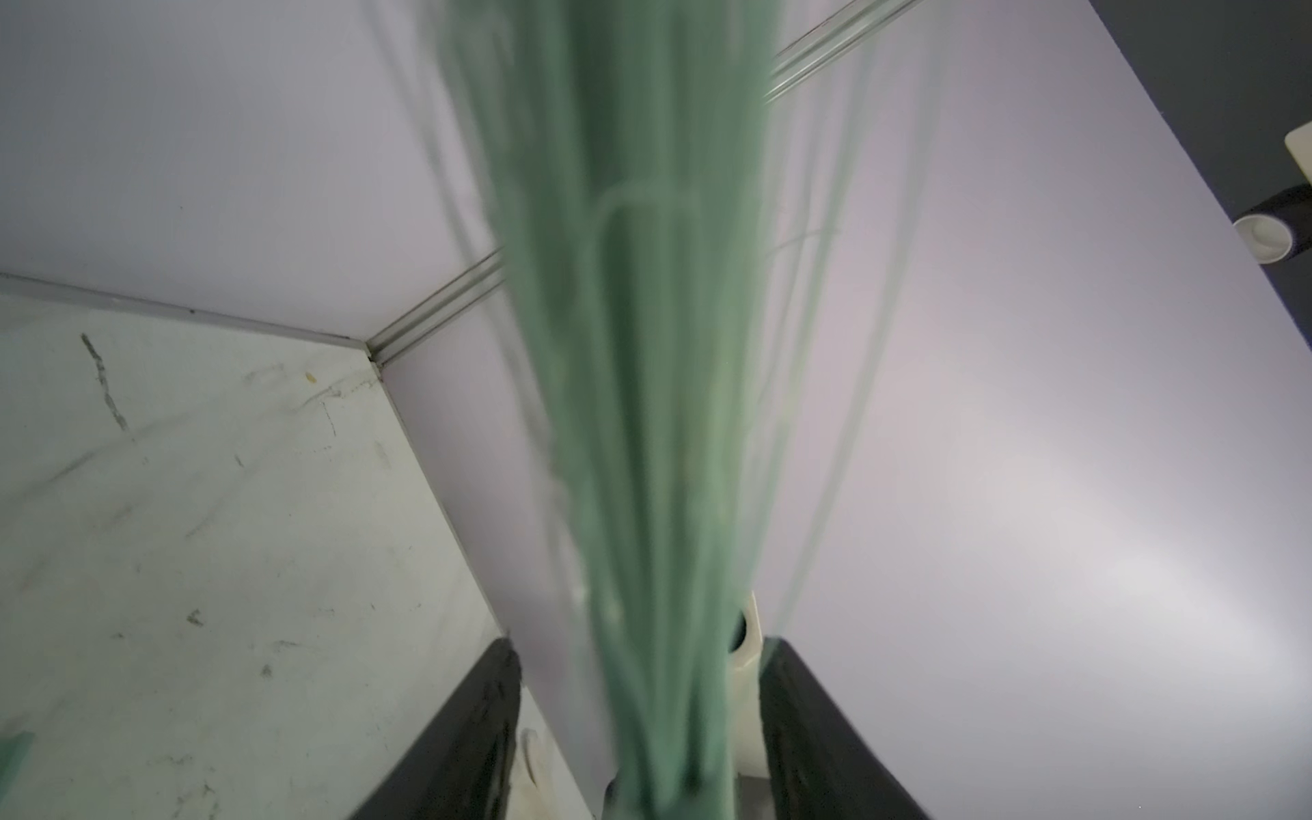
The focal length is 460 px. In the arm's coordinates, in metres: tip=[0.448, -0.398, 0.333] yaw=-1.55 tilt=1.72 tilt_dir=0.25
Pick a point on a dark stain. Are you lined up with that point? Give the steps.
Dark stain: at (102, 374)
Going straight down, the gripper lands: below the picture
Error right in the picture: about -0.221 m
Error up in the picture: about 0.236 m
Picture right, in the arm's axes = (cos(yaw), sin(yaw)) = (cos(-1.55), sin(-1.55)) = (0.021, -1.000)
Picture up, in the arm's axes = (-sin(yaw), cos(yaw)) = (1.000, 0.021)
Move = error right * picture right + error up * picture up = -0.221 * (0.021, -1.000) + 0.236 * (1.000, 0.021) = (0.231, 0.226) m
Target = tip + move = (0.448, -0.398) + (0.231, 0.226) = (0.679, -0.172) m
Length of the move = sqrt(0.231^2 + 0.226^2) = 0.323 m
Lined up (within 0.02 m)? 0.323 >= 0.02, so no
